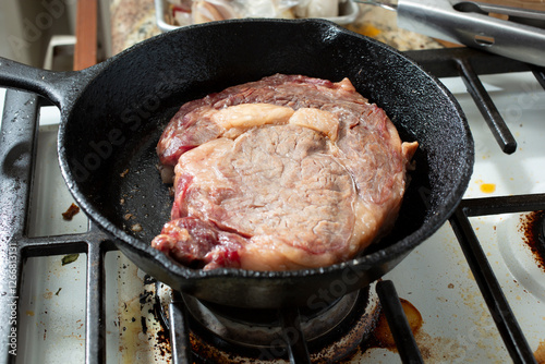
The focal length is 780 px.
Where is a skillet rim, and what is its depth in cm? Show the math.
Location: (283, 274)
Opposite edges: (68, 182), (470, 169)
Size in pixels = sqrt((470 - 68)^2 + (182 - 169)^2) = 402 px
Actual size ≈ 22.6 cm
Depth = focal length * actual size / size in pixels = 780 * 22.6 / 402 = 43.9 cm
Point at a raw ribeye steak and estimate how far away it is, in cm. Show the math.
Location: (280, 174)
Opposite edges: (176, 194), (413, 153)
Size in pixels = sqrt((413 - 176)^2 + (194 - 153)^2) = 241 px
Actual size ≈ 16.0 cm
Depth = focal length * actual size / size in pixels = 780 * 16.0 / 241 = 51.8 cm
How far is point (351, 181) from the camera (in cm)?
51.7
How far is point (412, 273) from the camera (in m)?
0.55
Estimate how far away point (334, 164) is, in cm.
52.6
